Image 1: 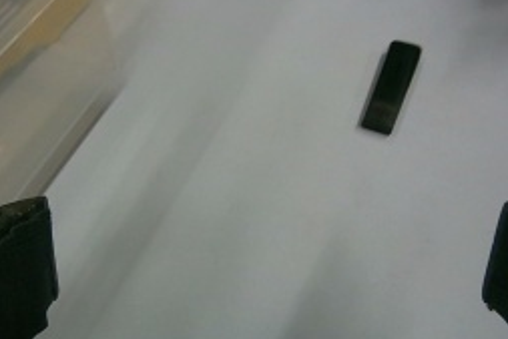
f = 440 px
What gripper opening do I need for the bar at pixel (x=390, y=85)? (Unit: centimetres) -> The width of the bar at pixel (x=390, y=85) is 1.8 cm.
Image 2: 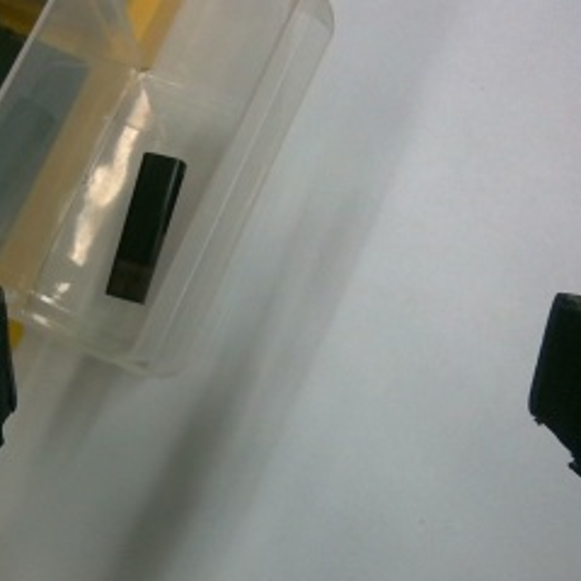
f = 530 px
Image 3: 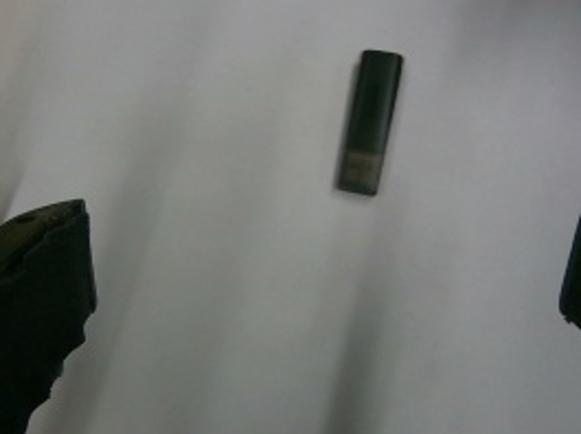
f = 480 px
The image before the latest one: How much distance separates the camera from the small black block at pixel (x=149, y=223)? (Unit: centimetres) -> Measured from the camera, the small black block at pixel (x=149, y=223) is 21.2 cm away.
